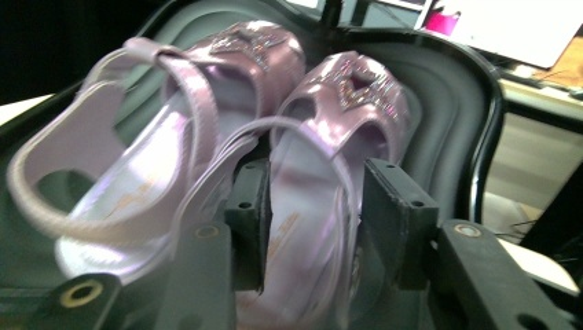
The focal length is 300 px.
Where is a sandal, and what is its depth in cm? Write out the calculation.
Location: (235, 74)
Edge pixels: (55, 245), (257, 20)
Span in pixels = √((257 − 55)² + (245 − 20)²) = 302 px
Actual span ≈ 16.1 cm
Depth = focal length × actual span / span in pixels = 300 × 16.1 / 302 = 16.0 cm
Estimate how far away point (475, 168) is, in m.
0.17
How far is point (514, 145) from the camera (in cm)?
130.9
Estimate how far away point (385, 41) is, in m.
0.23
